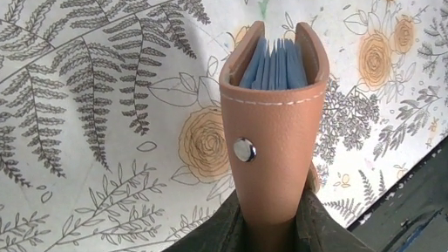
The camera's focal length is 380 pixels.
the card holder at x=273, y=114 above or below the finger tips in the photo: above
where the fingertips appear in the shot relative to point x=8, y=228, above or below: above
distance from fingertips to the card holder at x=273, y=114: 3 inches
